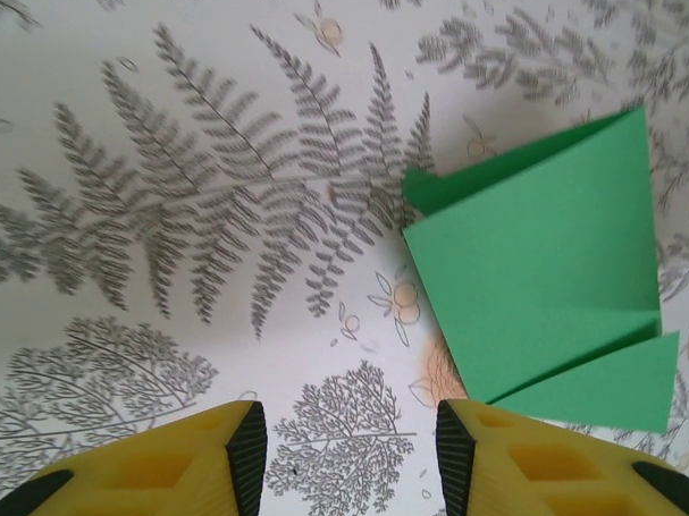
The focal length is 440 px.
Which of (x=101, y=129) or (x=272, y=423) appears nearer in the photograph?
(x=101, y=129)

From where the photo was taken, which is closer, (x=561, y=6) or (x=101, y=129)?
(x=101, y=129)

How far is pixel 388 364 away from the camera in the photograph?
17.3 cm

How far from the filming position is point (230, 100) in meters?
0.143

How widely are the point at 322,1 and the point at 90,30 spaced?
0.075 m

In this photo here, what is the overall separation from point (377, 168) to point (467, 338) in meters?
0.075

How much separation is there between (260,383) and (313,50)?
0.385ft

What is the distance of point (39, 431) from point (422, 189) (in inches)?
5.84

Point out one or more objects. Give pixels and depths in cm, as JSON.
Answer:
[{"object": "paper", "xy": [544, 279], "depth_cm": 16.8}]

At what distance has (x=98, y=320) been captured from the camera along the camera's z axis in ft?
0.435

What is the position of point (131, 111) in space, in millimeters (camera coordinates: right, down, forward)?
(-64, -44, 132)

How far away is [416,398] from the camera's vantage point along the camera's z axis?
0.179 metres

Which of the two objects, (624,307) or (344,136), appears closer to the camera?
(344,136)

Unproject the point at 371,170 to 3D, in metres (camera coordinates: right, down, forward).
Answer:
(0.010, -0.032, 0.164)

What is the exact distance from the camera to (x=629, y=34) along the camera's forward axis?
21.3cm

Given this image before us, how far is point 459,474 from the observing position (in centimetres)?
7.8

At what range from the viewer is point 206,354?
14.6 centimetres

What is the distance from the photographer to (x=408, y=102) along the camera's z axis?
0.553 feet
